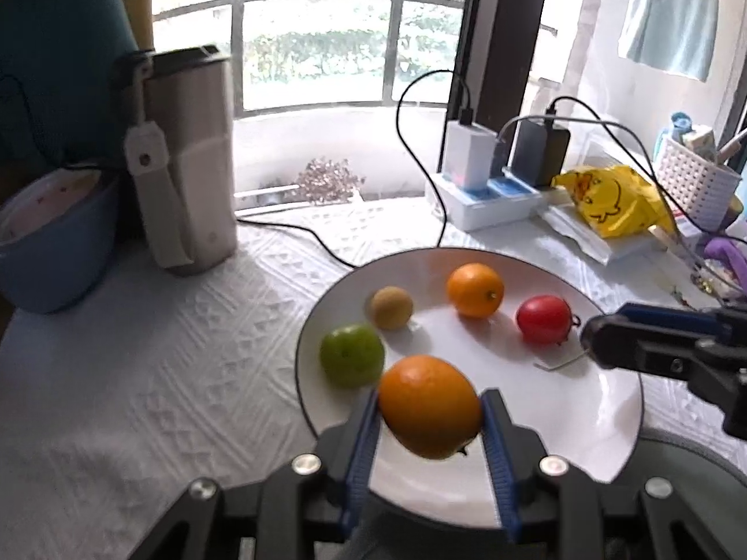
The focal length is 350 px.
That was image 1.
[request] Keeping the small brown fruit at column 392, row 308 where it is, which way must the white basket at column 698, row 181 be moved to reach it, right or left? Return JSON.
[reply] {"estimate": "left"}
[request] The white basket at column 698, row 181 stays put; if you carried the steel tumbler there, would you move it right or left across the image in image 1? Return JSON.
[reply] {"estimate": "right"}
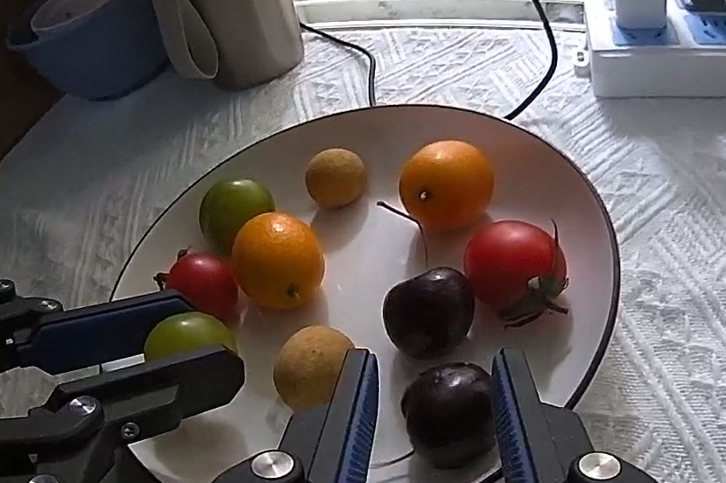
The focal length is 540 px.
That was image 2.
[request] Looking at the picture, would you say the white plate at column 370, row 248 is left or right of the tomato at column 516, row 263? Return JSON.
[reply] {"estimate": "left"}
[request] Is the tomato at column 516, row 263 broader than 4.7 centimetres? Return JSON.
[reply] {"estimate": false}
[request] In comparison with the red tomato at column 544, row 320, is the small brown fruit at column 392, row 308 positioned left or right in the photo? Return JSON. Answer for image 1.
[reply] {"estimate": "left"}
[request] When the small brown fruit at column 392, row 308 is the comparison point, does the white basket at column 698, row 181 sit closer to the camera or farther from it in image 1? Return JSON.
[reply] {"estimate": "farther"}
